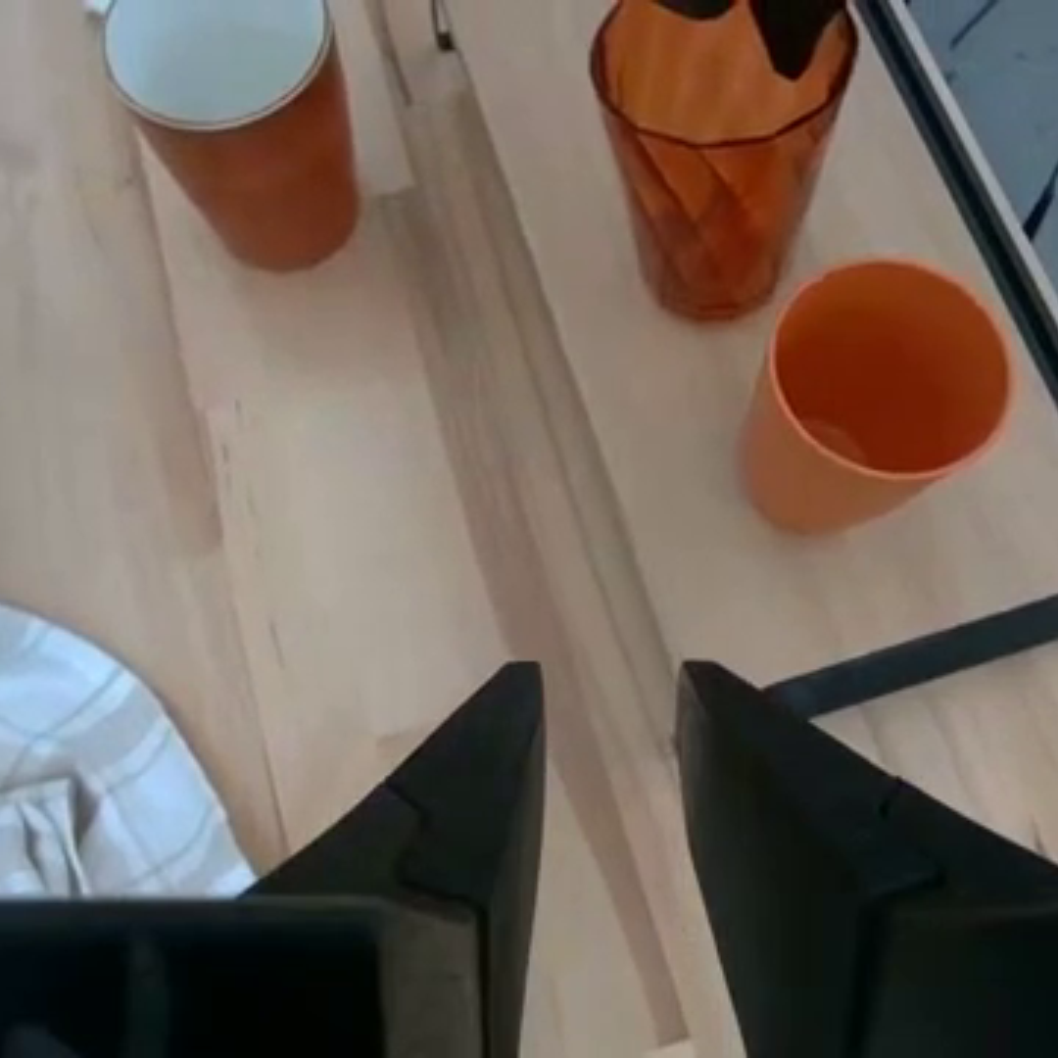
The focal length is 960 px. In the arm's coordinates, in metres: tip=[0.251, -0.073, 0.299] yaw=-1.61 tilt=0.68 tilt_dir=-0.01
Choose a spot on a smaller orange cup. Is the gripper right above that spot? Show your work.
Smaller orange cup: pixel (883, 383)
Where the gripper would land: (572, 818)
Gap right in the image ≈ 0.117 m
Gap up in the image ≈ 0.156 m
Image right, in the arm's axes = (cos(yaw), sin(yaw)) = (cos(-1.61), sin(-1.61)) = (-0.039, -0.999)
Image up, in the arm's axes = (-sin(yaw), cos(yaw)) = (0.999, -0.039)
Move = gap right * image right + gap up * image up = 0.117 * (-0.039, -0.999) + 0.156 * (0.999, -0.039) = (0.151, -0.123) m
Target = tip + move = (0.251, -0.073) + (0.151, -0.123) = (0.402, -0.196) m
Length of the move = sqrt(0.151^2 + (-0.123)^2) = 0.195 m
Lined up (within 0.02 m)? 0.195 >= 0.02, so no
